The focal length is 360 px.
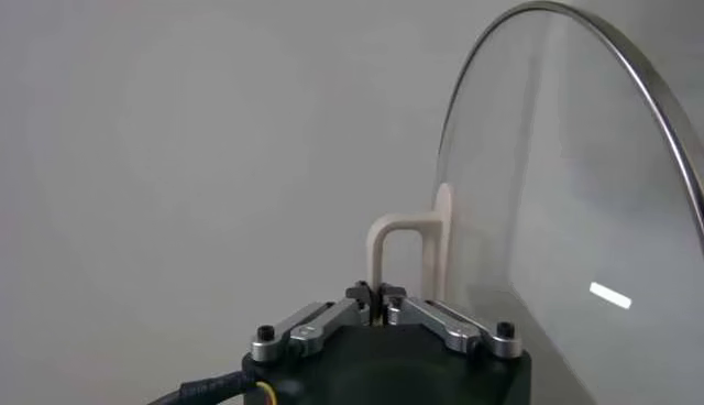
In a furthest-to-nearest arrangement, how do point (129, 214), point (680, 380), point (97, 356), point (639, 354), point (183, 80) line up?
point (97, 356) → point (129, 214) → point (183, 80) → point (639, 354) → point (680, 380)

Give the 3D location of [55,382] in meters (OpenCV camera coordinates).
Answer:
(-0.595, 0.350, 0.711)

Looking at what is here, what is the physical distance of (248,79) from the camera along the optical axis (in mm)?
558

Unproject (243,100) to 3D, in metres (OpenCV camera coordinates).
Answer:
(-0.176, -0.165, 0.566)

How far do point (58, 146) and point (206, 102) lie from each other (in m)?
0.280

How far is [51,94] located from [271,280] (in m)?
0.479

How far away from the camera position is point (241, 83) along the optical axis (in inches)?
22.05

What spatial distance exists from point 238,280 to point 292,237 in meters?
0.129

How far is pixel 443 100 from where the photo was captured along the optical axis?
21.35 inches

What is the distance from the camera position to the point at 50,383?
712 mm

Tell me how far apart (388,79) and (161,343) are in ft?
2.066

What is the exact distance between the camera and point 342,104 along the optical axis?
1.821 ft

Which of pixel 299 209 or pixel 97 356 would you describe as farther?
pixel 97 356

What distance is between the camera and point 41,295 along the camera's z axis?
668 mm

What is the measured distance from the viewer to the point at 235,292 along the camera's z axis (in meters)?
0.643

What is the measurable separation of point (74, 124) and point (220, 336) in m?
0.443

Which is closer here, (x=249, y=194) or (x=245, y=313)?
(x=249, y=194)

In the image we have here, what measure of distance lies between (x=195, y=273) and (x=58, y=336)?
12.45 inches

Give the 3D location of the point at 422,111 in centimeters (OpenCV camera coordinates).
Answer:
(10.2, -14.3, 54.9)

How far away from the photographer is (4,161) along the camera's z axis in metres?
0.616

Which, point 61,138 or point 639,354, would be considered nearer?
point 639,354

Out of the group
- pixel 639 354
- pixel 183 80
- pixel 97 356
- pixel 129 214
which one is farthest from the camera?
pixel 97 356

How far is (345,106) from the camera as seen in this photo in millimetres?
555
